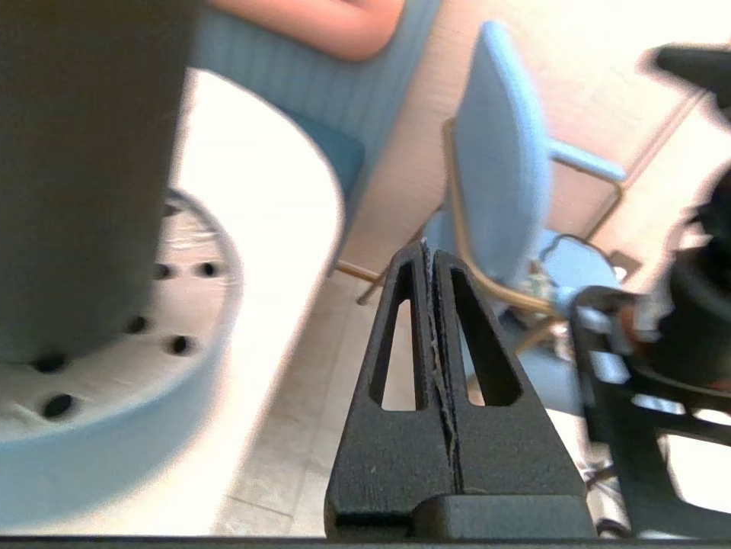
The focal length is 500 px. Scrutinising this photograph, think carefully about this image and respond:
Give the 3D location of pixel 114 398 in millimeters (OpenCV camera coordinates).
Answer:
(-68, 33, 134)

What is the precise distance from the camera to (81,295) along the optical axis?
0.125 meters

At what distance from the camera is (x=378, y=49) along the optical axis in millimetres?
990

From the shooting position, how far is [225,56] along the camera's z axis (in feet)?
3.510

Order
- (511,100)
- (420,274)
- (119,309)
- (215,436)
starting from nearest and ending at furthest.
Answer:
(420,274), (119,309), (215,436), (511,100)

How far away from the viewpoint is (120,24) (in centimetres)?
9.1

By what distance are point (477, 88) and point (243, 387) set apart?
26.71 inches

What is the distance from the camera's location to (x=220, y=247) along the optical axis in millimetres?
189

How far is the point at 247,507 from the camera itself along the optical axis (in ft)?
2.941

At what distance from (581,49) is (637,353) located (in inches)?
32.77

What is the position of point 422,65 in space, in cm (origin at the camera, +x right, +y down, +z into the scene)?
(12.3, -44.5, 106.0)

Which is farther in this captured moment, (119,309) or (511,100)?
(511,100)

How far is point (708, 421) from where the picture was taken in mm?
350

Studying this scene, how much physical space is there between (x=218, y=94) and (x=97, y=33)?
1.018 feet

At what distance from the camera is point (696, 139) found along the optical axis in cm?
106.0

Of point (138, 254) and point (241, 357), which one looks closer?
point (138, 254)

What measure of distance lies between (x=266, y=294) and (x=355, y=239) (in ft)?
3.740

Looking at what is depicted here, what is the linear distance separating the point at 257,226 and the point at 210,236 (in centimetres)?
8.9

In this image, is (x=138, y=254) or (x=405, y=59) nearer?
(x=138, y=254)

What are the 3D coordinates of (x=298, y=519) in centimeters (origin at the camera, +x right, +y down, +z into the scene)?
(-12.5, 45.6, 91.4)

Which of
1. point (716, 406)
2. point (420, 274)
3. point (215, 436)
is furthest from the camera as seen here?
point (716, 406)

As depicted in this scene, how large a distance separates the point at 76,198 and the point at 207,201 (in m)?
0.180

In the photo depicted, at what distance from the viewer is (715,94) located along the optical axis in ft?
0.832
